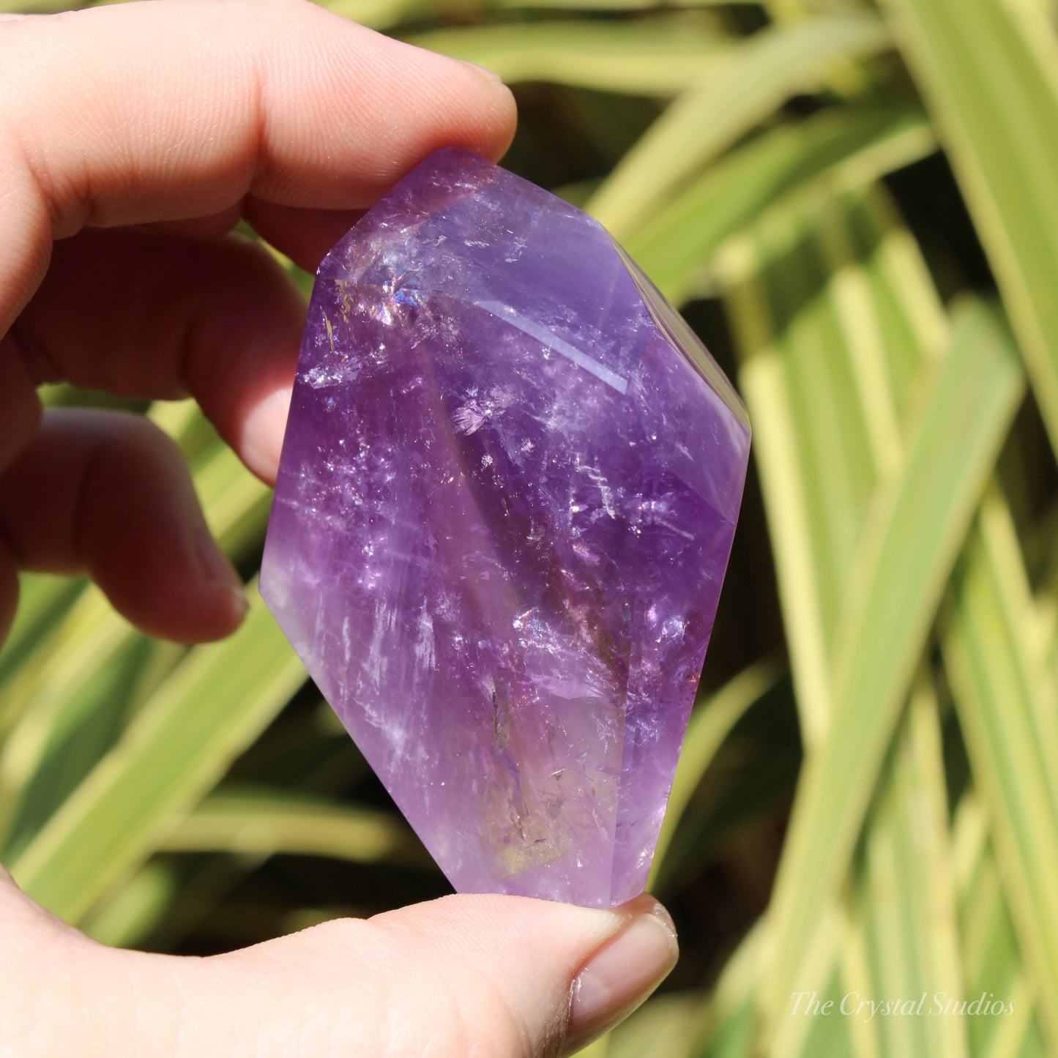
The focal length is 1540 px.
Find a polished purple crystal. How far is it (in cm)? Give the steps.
Position in the image: (504, 526)
Opposite edges: (456, 150), (546, 896)
Apparent size = sqrt((546 - 456)**2 + (896 - 150)**2) = 751 px
Actual size ~ 7.8 cm
Distance from the camera = focal length * actual size / apparent size = 1540 * 7.8 / 751 = 16.0 cm
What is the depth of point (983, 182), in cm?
21.6
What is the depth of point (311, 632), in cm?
16.8
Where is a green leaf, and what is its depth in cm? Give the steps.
Position in the image: (889, 627)
Opposite edges: (768, 1024), (991, 315)
Apparent size = sqrt((991 - 768)**2 + (1024 - 315)**2) = 743 px
Actual size ~ 10.0 cm
Distance from the camera = focal length * actual size / apparent size = 1540 * 10.0 / 743 = 20.7 cm
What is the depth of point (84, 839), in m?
0.210
